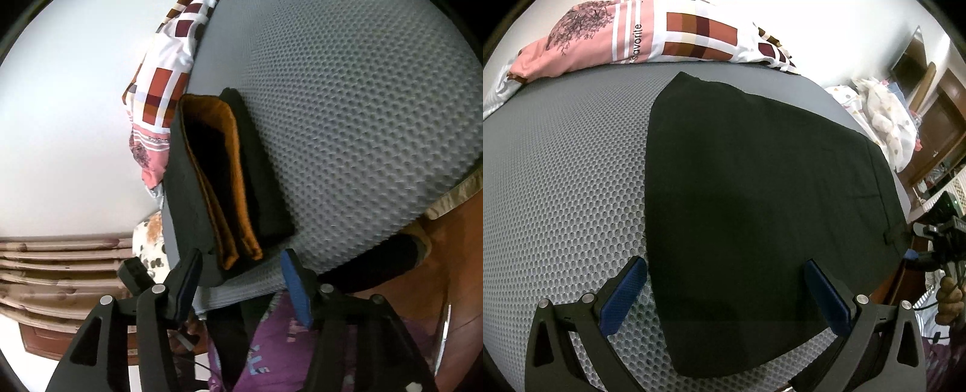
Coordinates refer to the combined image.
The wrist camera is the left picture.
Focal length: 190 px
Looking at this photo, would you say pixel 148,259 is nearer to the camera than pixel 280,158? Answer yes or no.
No.
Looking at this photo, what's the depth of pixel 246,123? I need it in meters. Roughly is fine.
Around 0.17 meters.
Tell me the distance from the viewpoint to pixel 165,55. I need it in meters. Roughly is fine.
Around 0.34 meters.
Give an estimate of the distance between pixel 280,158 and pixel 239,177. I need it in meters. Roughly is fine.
Around 0.04 meters.
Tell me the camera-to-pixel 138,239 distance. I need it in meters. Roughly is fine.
Around 1.02 meters.
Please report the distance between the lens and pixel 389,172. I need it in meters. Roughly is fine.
Around 0.07 meters.
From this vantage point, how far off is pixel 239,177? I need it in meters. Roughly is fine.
Around 0.15 meters.
